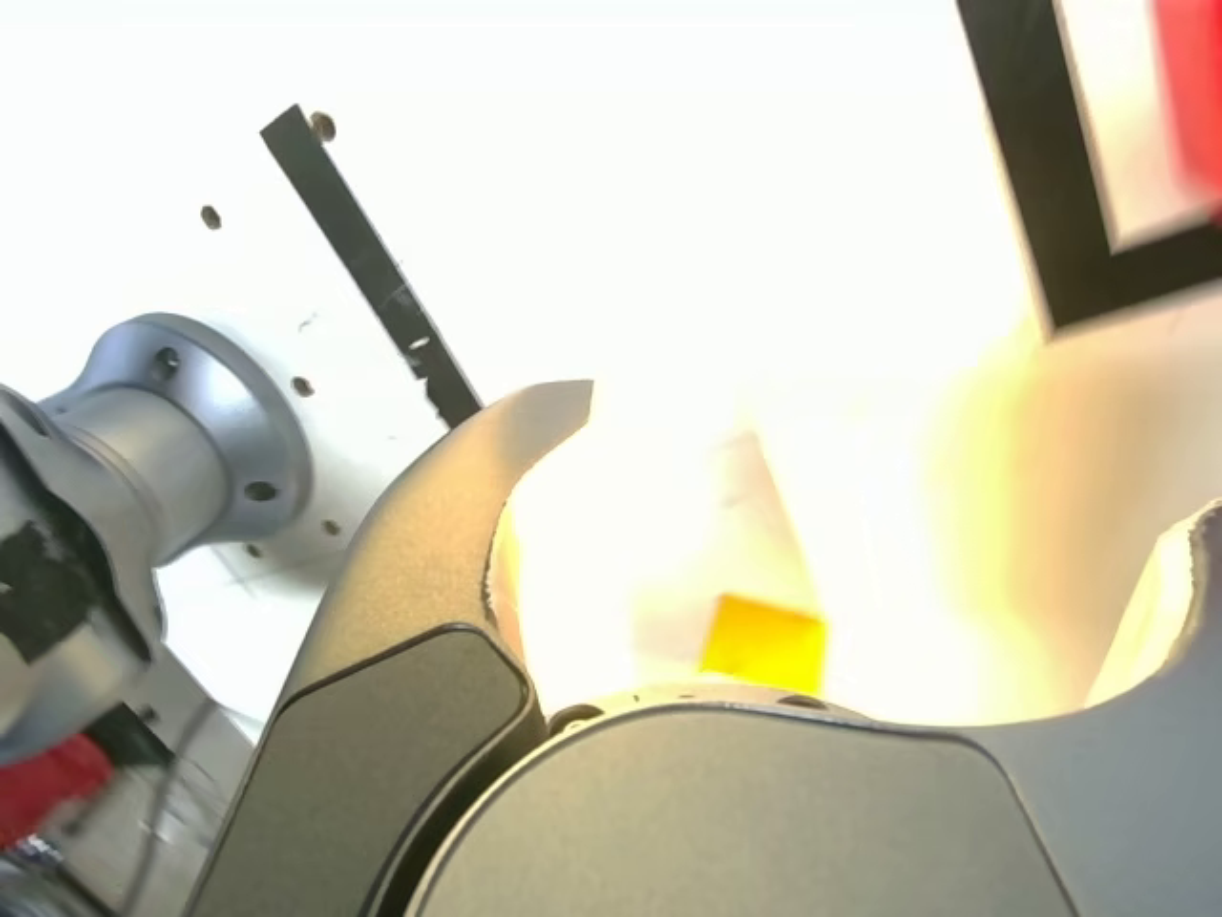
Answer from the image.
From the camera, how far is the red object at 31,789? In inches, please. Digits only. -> 52
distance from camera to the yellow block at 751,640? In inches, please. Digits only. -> 10
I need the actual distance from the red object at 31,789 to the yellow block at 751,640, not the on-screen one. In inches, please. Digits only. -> 63
